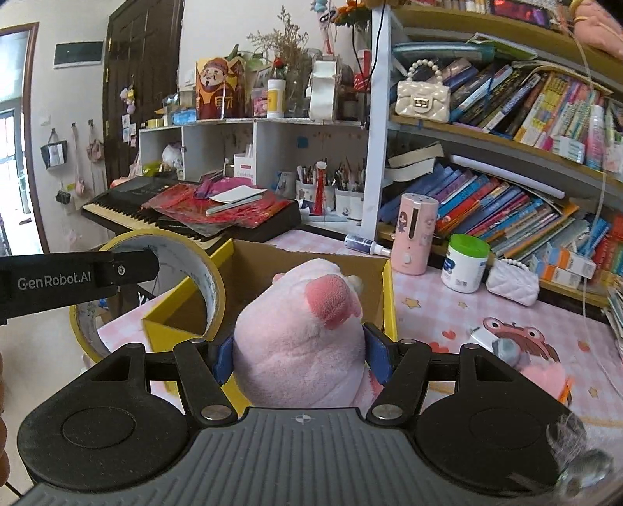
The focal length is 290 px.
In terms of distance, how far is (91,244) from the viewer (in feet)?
7.131

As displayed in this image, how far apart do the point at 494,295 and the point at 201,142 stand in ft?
4.000

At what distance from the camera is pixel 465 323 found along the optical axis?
1.517 ft

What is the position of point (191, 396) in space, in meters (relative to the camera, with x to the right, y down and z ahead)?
(-0.027, 0.033, 0.062)

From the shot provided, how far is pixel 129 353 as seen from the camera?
77mm

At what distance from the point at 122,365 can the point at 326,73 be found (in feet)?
2.306

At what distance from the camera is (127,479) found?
0.032m

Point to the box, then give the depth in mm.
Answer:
(389,300), 315 mm

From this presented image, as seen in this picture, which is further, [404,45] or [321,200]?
[321,200]

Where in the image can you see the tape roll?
[203,280]

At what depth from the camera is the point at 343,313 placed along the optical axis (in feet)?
0.354

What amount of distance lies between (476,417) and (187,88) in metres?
1.691

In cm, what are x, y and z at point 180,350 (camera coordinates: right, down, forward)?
(-3.9, 3.0, 8.6)

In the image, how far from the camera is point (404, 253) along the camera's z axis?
1.999 ft

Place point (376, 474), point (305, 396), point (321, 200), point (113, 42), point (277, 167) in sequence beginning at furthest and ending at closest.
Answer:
point (113, 42), point (277, 167), point (321, 200), point (305, 396), point (376, 474)

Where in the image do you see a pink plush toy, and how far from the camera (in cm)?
(300, 343), 10.3 cm

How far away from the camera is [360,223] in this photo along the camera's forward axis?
35.63 inches

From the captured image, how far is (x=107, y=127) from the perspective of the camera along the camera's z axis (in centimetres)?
193.0

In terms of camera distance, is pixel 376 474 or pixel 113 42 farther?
pixel 113 42

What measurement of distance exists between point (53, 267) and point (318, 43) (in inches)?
41.39
